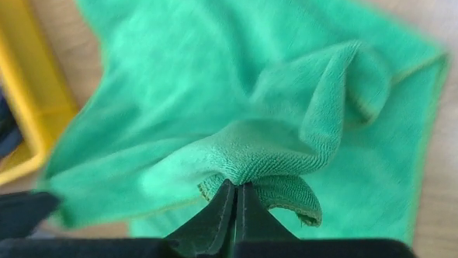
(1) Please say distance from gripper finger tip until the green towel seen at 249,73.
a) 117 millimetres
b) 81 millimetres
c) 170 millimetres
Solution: a
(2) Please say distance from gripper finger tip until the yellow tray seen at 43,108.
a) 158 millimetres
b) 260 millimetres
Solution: b
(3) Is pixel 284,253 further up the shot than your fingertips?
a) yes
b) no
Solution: b
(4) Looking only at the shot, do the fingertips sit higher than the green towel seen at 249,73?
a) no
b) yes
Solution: a
